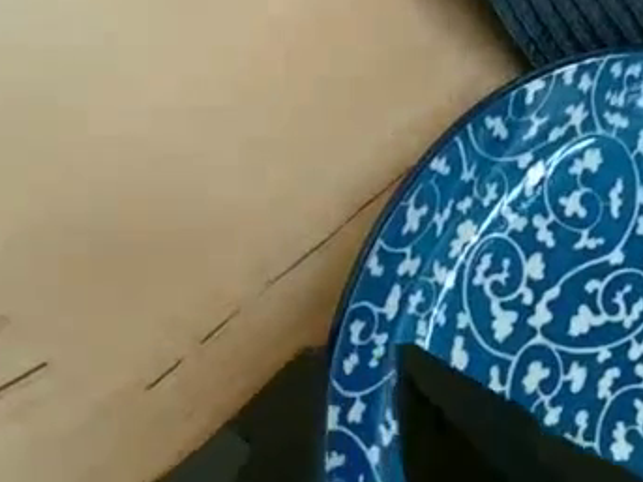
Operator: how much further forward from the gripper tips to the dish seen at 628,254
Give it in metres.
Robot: About 0.08 metres, forward only.
